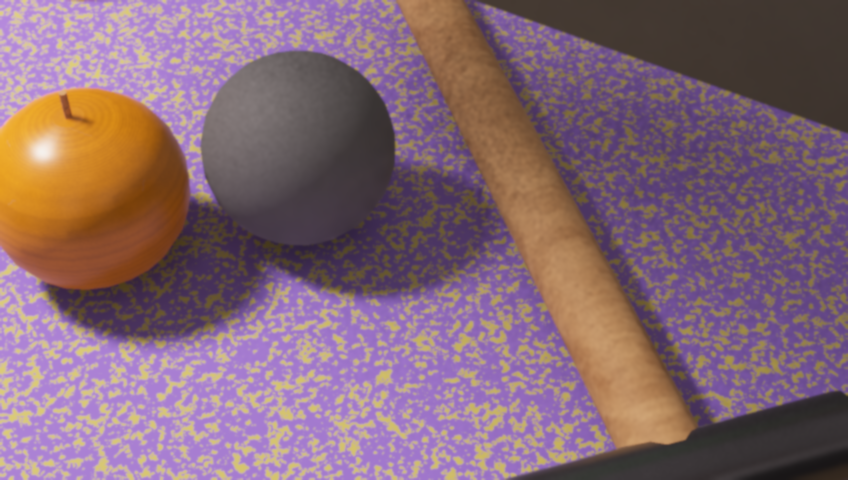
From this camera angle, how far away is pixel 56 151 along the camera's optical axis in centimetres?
43.9

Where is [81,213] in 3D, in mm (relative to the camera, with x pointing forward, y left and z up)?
(438, 107, 8)

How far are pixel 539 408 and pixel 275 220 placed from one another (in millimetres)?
106

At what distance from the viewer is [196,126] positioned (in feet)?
1.77

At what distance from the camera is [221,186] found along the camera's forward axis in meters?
0.46

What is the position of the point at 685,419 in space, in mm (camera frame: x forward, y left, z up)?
(410, -77, -53)

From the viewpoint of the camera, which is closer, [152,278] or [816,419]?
[816,419]

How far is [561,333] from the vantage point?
17.62 inches

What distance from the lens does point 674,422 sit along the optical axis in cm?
40.7

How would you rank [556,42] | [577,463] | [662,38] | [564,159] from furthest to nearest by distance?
[662,38] > [556,42] > [564,159] > [577,463]

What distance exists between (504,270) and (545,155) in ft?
0.14

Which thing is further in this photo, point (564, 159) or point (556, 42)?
point (556, 42)

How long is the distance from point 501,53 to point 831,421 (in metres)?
0.23

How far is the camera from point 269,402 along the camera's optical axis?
446 mm

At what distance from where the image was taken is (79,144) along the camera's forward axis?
1.446 ft

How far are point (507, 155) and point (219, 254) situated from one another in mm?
107

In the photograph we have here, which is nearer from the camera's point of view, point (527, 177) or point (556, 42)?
point (527, 177)

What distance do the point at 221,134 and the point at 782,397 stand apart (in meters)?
0.20

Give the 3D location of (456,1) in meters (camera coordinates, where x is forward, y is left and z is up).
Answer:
(0.553, -0.013, 0.094)

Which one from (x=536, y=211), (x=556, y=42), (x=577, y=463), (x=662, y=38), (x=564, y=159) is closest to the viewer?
(x=577, y=463)

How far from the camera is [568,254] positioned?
45.5 cm

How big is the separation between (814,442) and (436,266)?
14.5cm

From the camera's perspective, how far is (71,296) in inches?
18.86
